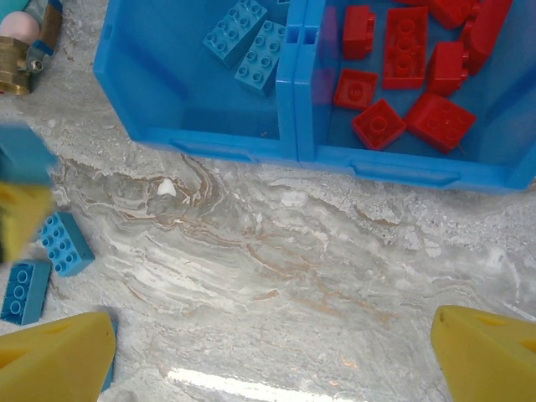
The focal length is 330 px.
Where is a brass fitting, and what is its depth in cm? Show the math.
Location: (13, 50)
Edge pixels: (15, 39), (15, 94)
Size in pixels = 94 - 39 = 55 px
True size ≈ 6.1 cm
Distance = focal length * true size / size in pixels = 330 * 6.1 / 55 = 36.6 cm
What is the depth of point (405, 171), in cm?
23.7
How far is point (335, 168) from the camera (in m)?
0.253
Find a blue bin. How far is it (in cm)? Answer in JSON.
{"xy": [505, 141], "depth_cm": 22.8}
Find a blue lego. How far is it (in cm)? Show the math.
Location: (28, 276)
Edge pixels: (18, 324), (33, 260)
Size in pixels = sqrt((33 - 18)^2 + (324 - 260)^2) = 66 px
True size ≈ 6.8 cm
Distance = focal length * true size / size in pixels = 330 * 6.8 / 66 = 34.0 cm
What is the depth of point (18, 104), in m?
0.404
